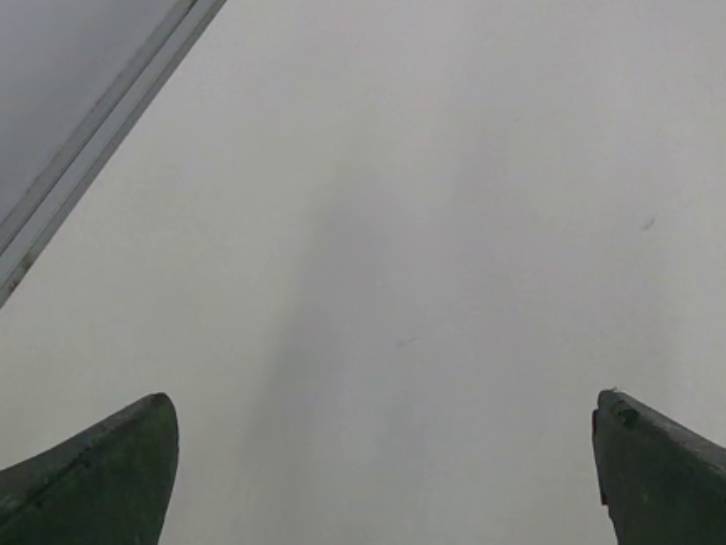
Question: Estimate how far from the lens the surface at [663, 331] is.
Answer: Maybe 26.5 centimetres.

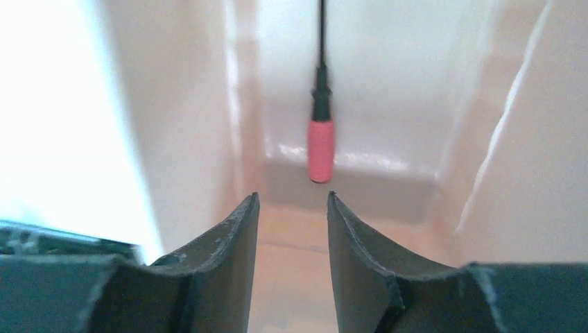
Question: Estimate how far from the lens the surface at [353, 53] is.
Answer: Maybe 22.4 centimetres.

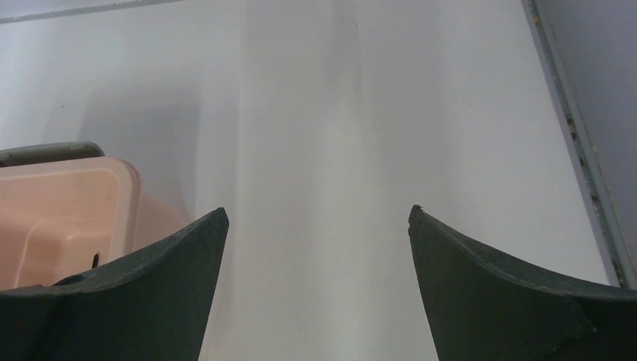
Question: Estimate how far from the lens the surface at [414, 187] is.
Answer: Maybe 36.1 centimetres.

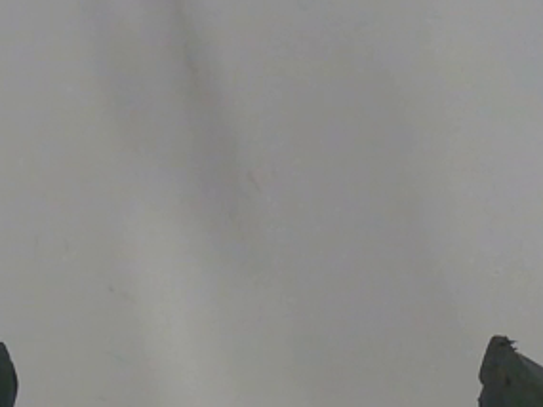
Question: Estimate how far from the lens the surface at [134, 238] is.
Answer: Maybe 37.7 centimetres.

